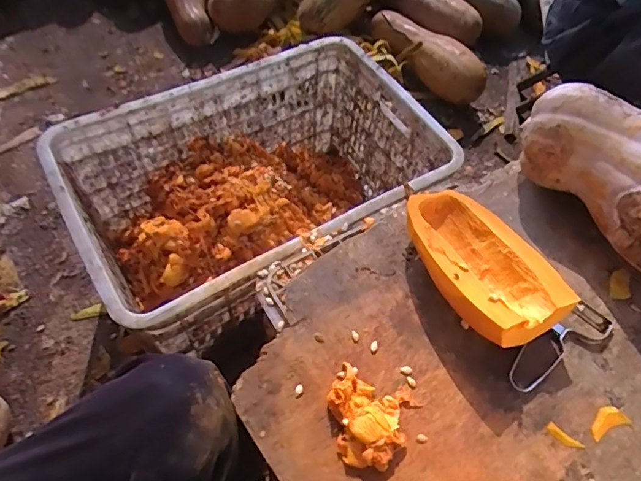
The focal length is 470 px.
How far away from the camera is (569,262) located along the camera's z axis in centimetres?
57.0

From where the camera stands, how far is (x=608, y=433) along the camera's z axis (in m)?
0.462

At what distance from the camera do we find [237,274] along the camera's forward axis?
56.2 cm

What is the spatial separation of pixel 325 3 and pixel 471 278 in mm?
874

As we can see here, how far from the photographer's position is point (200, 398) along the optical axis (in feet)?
1.149

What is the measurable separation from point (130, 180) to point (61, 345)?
297 mm

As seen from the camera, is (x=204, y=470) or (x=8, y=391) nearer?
(x=204, y=470)

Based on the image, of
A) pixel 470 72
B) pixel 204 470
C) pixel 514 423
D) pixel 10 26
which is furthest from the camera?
pixel 10 26

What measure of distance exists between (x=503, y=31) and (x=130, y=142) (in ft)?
3.265

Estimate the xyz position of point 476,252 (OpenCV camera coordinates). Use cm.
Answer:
(18.4, 1.4, 54.1)

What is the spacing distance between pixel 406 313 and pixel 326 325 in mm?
92

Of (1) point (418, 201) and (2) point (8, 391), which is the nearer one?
(1) point (418, 201)

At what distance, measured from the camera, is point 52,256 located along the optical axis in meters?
0.880

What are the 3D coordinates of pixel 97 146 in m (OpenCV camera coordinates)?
(-0.327, -0.139, 0.708)

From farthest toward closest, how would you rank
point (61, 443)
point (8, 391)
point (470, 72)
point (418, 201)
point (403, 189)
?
point (470, 72), point (8, 391), point (403, 189), point (418, 201), point (61, 443)

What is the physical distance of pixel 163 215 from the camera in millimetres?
740

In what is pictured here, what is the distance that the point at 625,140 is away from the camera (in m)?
0.511

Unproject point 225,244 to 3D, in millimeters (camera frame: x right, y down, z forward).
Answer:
(-140, 6, 702)

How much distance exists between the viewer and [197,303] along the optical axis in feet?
1.805

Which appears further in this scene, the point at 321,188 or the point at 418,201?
the point at 321,188

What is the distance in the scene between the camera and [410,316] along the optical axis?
0.524 meters

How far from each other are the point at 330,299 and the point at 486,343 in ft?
0.590

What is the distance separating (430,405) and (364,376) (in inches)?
2.93
